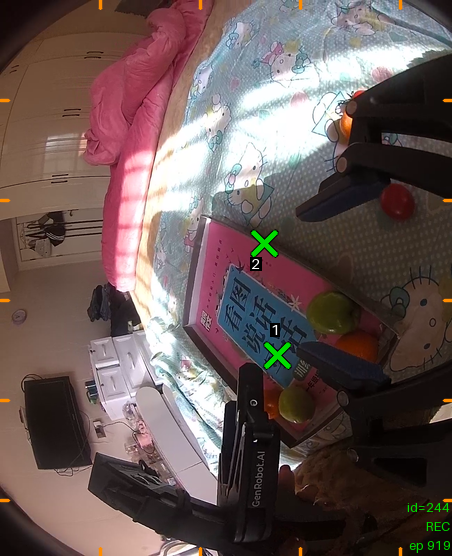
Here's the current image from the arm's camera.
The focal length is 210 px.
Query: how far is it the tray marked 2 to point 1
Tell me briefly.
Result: Estimated: 146mm.
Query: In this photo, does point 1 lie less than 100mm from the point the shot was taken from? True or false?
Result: false
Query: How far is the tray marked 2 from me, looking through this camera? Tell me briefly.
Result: Maybe 227mm.
